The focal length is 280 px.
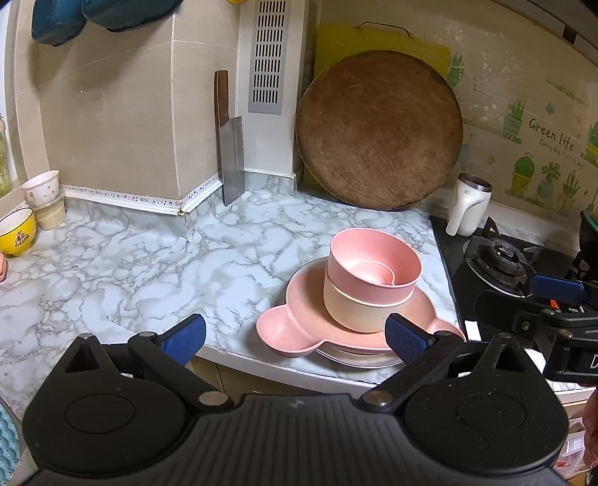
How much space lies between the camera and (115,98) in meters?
0.38

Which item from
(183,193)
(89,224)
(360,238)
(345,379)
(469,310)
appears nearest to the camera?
(345,379)

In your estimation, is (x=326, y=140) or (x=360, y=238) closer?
(x=360, y=238)

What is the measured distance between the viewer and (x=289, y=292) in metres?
0.35

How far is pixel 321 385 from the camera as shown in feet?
1.00

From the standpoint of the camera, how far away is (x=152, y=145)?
0.42m

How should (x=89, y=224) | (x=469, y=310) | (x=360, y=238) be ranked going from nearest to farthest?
(x=360, y=238), (x=469, y=310), (x=89, y=224)

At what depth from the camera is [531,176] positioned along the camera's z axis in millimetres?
598

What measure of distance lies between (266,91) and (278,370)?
55.8 centimetres

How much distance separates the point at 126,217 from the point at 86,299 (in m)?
0.22

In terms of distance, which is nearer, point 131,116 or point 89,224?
point 131,116

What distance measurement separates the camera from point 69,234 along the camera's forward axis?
48.6cm

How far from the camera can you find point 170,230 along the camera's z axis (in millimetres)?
500

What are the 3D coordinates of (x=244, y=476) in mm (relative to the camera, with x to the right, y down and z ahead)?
(-9, 40, 37)

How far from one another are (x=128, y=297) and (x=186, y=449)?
405 millimetres

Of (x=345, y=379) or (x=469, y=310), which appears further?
(x=469, y=310)

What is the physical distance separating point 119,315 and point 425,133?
2.201 ft

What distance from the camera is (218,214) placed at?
23.43 inches

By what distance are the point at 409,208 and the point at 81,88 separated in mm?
845

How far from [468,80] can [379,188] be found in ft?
1.32

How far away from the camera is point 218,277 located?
430mm

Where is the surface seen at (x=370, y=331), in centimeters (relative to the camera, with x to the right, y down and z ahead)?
(8.9, 9.7, 31.4)

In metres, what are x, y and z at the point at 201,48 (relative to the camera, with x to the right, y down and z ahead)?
(-0.169, -0.361, 0.387)
